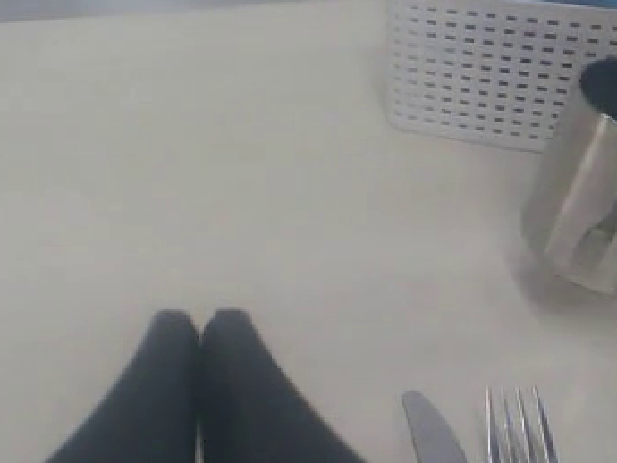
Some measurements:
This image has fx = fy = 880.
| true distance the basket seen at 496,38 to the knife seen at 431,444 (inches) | 8.8 |
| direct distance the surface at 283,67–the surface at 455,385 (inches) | 11.5 |
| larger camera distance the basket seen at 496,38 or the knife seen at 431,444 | basket |
